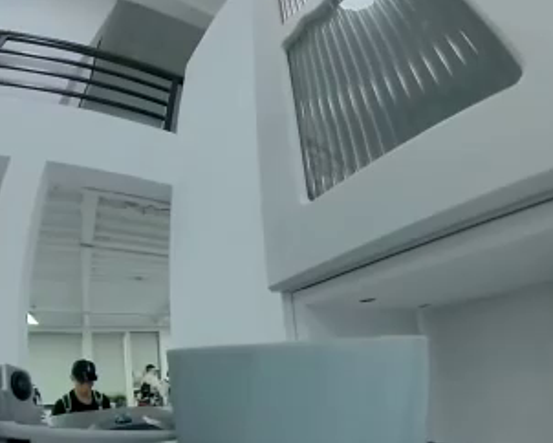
- which nearer the spot at (480,99) vs the spot at (121,372): the spot at (480,99)
- the spot at (546,279) camera range: 21 centimetres
- depth at the spot at (299,282): 23 centimetres
- the spot at (453,249) vs the spot at (121,326) farther: the spot at (121,326)
